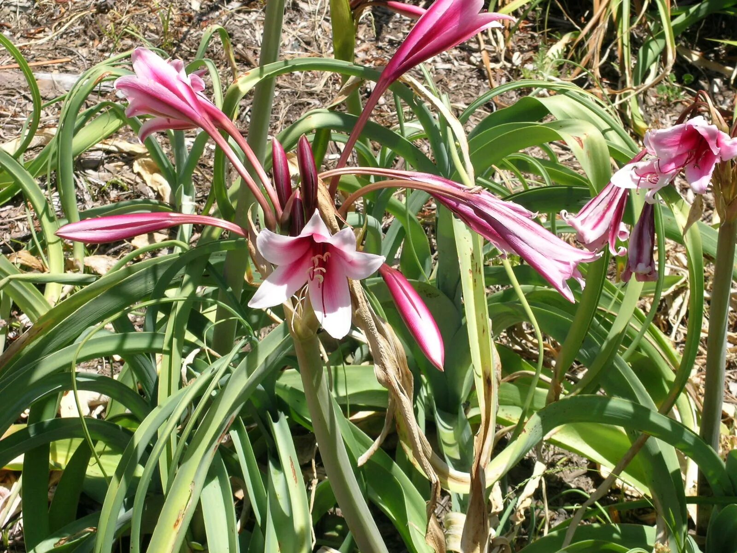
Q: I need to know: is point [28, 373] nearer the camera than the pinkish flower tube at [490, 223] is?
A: No
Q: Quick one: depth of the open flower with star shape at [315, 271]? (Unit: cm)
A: Approx. 66.8 cm
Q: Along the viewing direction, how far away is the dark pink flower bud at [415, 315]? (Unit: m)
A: Approx. 0.692 m
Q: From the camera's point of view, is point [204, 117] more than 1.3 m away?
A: No
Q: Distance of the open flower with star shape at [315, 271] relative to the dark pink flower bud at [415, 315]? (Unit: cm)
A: Approx. 7.5 cm
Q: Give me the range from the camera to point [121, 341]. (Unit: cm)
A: Approx. 94.3 cm
